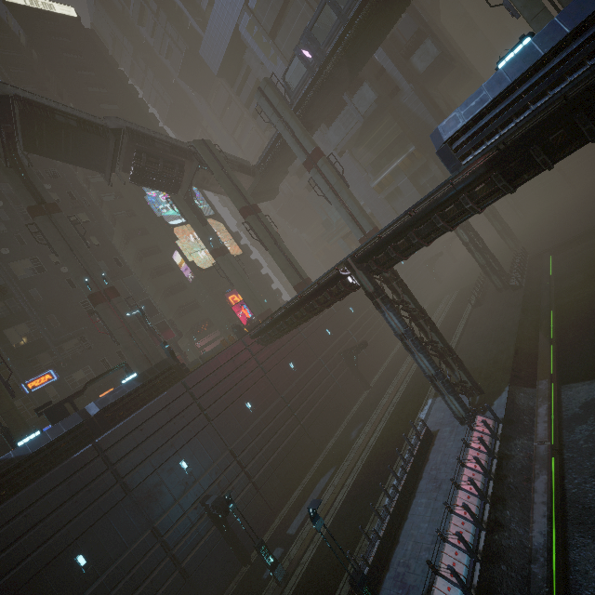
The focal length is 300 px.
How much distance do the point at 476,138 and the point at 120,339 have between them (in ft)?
88.0

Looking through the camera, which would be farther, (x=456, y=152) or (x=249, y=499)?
(x=249, y=499)

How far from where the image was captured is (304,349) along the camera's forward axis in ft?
96.8

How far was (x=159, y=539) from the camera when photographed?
57.5 ft

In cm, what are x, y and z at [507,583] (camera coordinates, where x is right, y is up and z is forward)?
(733, -1000, 1041)

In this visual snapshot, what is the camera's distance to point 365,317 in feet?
121

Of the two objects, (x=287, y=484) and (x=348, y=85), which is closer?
(x=287, y=484)

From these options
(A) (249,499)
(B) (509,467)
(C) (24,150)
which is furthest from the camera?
(C) (24,150)

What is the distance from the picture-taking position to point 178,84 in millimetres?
68875

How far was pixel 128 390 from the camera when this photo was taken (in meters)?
20.1

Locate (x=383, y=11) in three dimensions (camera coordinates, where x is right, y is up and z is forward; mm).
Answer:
(6685, 22222, 23125)

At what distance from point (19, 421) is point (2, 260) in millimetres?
17348

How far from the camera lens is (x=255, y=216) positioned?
28.8 metres

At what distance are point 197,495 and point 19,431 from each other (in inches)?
472

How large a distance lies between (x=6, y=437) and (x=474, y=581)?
85.4ft

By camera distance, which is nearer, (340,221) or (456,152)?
(456,152)

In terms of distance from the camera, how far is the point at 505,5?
16.9 m

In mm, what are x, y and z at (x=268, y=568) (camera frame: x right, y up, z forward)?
(-1550, -14347, 15750)

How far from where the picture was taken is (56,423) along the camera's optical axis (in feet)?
64.0

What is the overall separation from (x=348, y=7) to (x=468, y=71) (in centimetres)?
3045

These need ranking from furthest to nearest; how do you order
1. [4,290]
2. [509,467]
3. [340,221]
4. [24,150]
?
[340,221]
[4,290]
[24,150]
[509,467]

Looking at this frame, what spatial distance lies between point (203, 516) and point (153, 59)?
9069cm

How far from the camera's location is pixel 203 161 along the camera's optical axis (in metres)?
28.5
